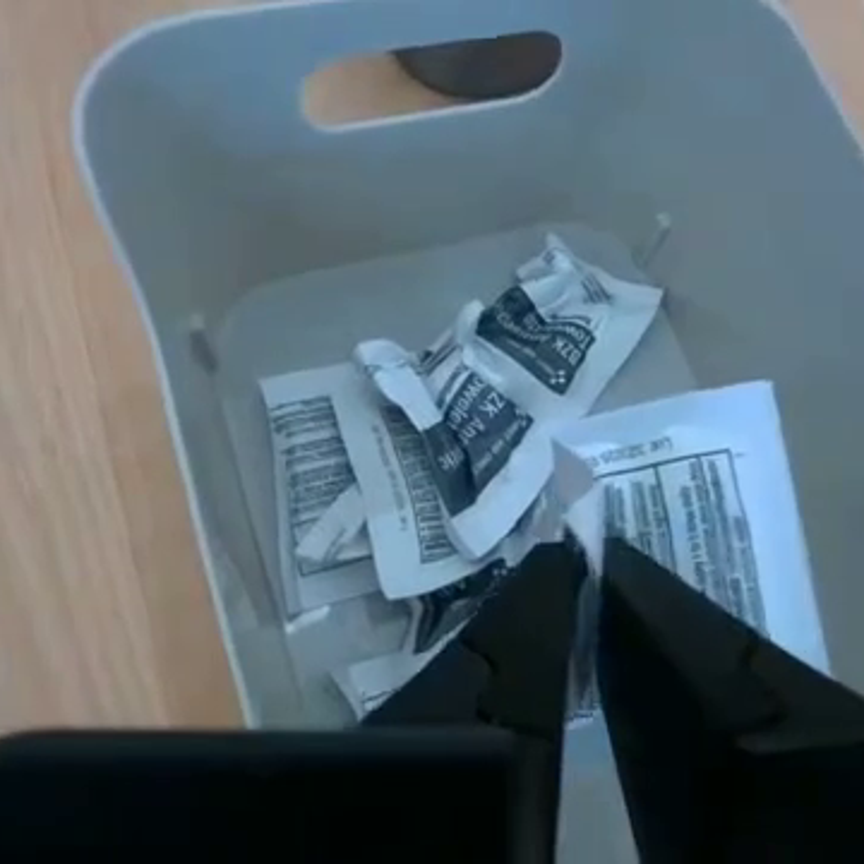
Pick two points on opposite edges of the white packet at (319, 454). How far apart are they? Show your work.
Physical size ≈ 5.5 cm
Endpoints: (311, 371), (334, 600)
Apparent size = √((334 − 311)² + (600 − 371)²) = 230 px
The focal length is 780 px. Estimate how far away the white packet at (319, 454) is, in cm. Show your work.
Distance from the camera = focal length × physical size ÷ apparent size = 780 × 5.5 ÷ 230 = 18.7 cm
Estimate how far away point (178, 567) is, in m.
0.179
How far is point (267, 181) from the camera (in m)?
0.167
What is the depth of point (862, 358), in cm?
15.7
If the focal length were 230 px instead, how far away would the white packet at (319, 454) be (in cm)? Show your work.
Distance from the camera = focal length × physical size ÷ apparent size = 230 × 5.5 ÷ 230 = 5.5 cm
